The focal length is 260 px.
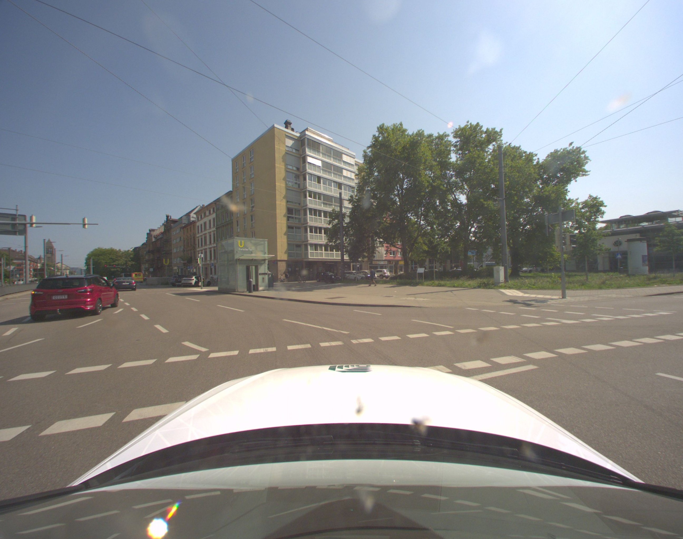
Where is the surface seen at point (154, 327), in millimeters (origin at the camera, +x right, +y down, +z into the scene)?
(-5391, 1645, 7160)

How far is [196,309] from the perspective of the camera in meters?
10.6

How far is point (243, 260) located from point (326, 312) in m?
13.3

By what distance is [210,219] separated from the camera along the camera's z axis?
5624 cm

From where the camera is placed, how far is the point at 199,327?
694cm

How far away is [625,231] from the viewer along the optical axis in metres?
44.7

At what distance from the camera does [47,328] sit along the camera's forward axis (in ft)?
24.8

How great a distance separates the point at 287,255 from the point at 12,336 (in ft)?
103

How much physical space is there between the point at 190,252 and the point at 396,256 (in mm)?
52889

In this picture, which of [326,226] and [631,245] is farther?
[326,226]

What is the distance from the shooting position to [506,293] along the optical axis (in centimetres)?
1433

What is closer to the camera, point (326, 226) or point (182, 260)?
point (326, 226)

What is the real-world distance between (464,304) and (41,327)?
14.5 meters

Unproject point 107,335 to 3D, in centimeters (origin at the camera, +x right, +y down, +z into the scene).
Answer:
(-592, 165, 634)

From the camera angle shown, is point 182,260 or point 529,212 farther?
point 182,260

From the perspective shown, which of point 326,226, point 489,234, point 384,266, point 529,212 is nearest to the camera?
point 489,234

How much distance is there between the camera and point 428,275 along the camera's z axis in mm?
33298

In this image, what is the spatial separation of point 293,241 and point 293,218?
11.6ft

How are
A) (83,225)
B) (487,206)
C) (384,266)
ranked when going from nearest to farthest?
(83,225), (487,206), (384,266)

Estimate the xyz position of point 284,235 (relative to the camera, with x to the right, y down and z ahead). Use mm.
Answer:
(-9013, -4670, 37591)

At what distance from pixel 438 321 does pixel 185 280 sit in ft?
110

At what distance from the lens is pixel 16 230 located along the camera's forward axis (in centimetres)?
1828

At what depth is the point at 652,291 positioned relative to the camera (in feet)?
45.0
